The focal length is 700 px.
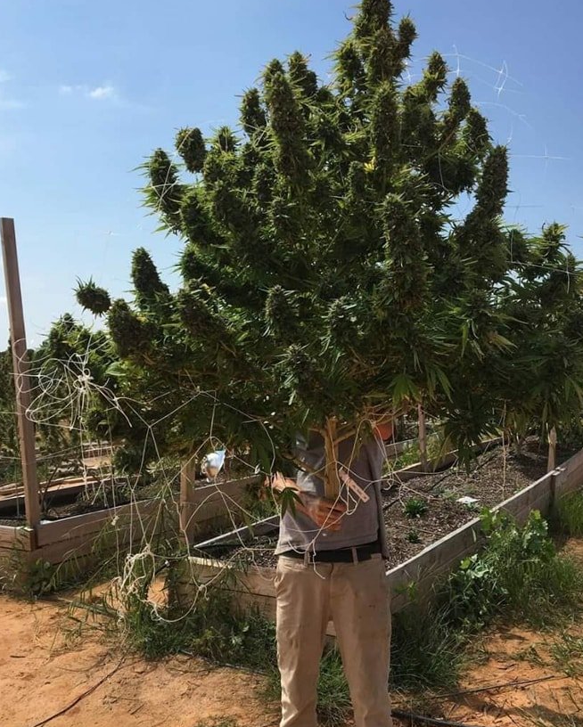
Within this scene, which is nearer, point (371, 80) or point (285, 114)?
point (285, 114)

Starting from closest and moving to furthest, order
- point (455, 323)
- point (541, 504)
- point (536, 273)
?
point (455, 323), point (536, 273), point (541, 504)

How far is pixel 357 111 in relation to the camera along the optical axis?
308cm

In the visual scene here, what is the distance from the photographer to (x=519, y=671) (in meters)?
4.36

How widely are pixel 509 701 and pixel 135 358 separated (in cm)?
310

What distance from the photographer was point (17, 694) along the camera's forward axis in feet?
14.3

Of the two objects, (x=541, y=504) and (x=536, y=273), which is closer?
(x=536, y=273)

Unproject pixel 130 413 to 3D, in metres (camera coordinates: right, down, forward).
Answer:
(-0.64, 0.20, 2.80)

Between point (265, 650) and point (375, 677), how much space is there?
185 cm

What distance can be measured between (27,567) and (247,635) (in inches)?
97.1

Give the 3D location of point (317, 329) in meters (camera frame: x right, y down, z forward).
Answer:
(0.09, -0.11, 2.34)

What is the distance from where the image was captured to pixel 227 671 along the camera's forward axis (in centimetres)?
444

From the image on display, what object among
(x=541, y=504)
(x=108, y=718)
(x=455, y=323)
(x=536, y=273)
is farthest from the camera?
(x=541, y=504)

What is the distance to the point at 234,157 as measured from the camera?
298 cm

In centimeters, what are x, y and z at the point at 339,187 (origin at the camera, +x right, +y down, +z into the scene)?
(18, -66, 265)

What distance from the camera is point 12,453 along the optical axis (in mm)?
9853

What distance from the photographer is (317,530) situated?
2947 millimetres

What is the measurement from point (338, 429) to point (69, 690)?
9.28 feet

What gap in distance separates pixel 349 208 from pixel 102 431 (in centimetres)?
132

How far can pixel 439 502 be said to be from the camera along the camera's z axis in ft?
24.4

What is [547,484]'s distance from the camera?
321 inches

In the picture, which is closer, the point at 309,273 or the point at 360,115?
the point at 309,273

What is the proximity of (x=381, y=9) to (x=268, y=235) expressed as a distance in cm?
125
